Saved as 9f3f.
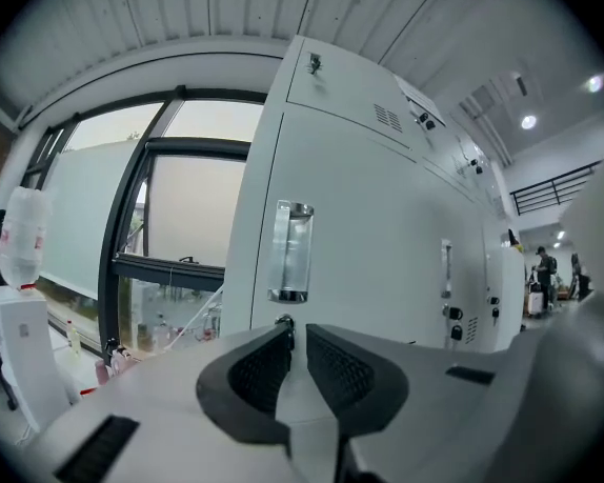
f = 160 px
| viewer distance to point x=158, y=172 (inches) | 33.8 |
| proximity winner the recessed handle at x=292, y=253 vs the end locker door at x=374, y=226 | recessed handle |
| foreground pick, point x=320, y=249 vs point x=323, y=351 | point x=323, y=351 |
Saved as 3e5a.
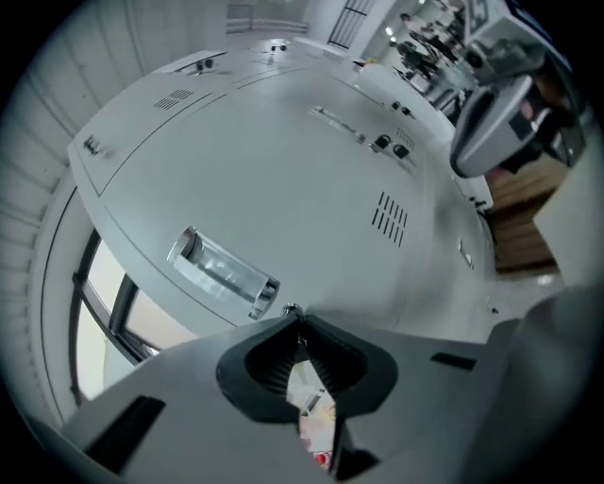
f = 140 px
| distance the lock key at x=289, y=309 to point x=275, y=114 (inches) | 10.7 |
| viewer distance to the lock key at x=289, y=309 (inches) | 5.1 |
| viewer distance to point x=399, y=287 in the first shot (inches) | 7.8 |
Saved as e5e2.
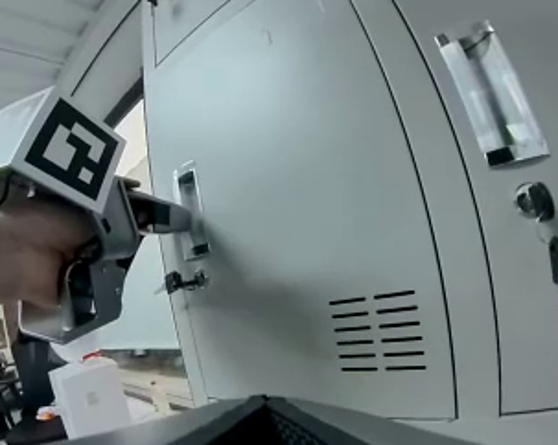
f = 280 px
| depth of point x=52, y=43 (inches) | 58.7 |
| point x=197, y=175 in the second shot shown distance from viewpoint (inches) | 5.2 |
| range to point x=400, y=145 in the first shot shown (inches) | 10.1 |
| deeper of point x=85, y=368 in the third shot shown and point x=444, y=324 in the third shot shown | point x=85, y=368 in the third shot shown |
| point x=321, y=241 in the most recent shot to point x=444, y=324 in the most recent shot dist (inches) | 4.3 |
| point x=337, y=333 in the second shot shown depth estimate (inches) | 3.1 |
